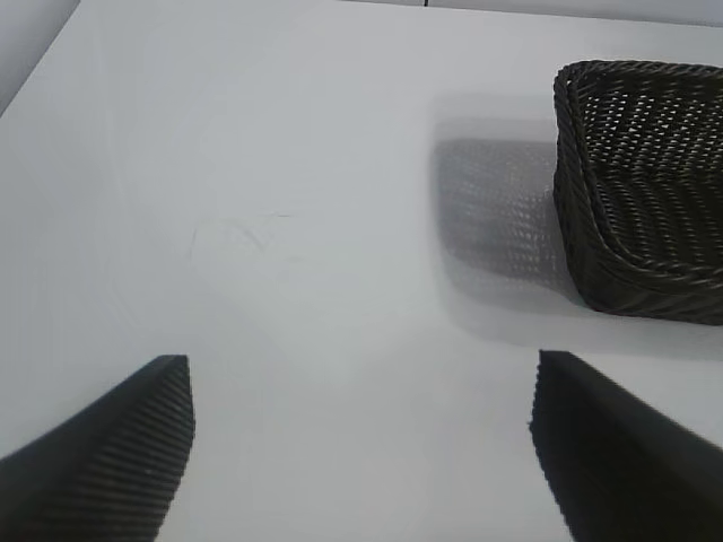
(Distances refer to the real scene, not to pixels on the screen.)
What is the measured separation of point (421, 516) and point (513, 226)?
237 mm

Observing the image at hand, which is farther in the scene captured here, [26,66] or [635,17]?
[635,17]

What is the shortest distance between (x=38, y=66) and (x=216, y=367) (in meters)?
0.37

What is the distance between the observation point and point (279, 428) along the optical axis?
1.150 ft

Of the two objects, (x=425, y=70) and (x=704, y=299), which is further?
(x=425, y=70)

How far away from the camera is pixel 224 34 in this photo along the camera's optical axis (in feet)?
1.99

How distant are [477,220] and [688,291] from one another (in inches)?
6.56

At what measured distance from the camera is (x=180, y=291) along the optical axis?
1.330 feet

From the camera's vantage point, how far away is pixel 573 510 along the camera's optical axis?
0.352 feet

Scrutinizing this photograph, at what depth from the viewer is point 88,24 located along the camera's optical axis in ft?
1.97

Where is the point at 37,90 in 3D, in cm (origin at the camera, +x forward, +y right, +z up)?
(52.9, -29.7, 15.0)

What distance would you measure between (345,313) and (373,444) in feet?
0.31

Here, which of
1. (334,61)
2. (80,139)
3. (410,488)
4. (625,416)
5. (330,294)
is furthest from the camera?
(334,61)

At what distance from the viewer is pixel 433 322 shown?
405 millimetres

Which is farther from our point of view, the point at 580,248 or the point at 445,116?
the point at 445,116

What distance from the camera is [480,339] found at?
39.9cm

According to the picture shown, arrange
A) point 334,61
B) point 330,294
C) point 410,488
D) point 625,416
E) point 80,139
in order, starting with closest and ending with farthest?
point 625,416, point 410,488, point 330,294, point 80,139, point 334,61

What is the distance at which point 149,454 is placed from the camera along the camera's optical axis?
0.10m

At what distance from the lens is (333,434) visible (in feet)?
1.15

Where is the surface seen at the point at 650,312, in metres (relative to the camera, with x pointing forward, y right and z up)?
(0.402, 0.193, -0.038)

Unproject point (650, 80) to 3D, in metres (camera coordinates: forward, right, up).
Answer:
(0.444, 0.213, 0.133)

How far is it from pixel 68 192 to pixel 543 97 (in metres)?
0.43

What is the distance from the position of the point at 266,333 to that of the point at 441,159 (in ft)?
0.74
